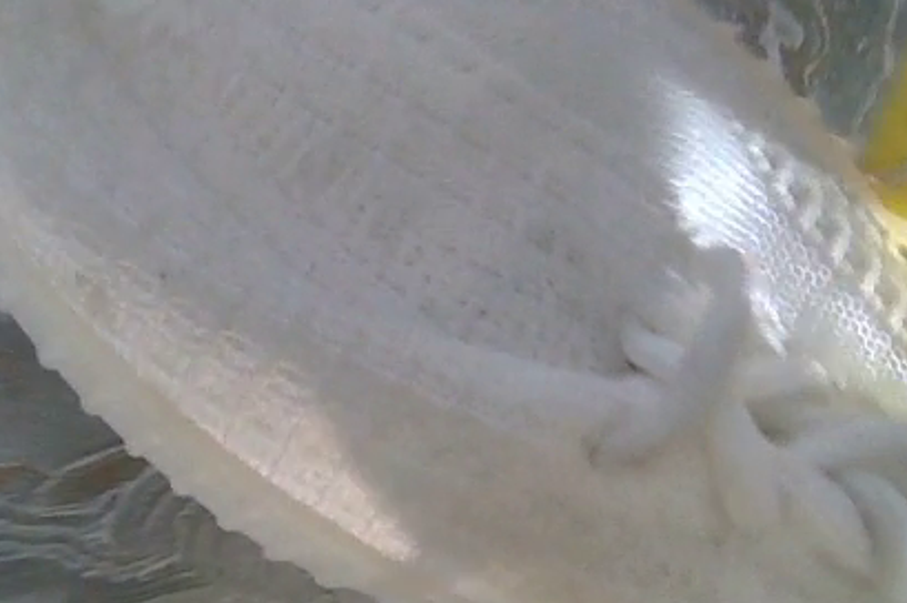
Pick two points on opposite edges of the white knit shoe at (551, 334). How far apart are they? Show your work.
Real size ~ 8.8 cm
Edges: (327, 582), (780, 82)
Size in the image = sqrt((780 - 327)**2 + (582 - 82)**2) = 675 px
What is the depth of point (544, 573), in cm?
9.5
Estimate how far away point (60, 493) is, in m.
0.118
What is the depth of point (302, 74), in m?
0.097
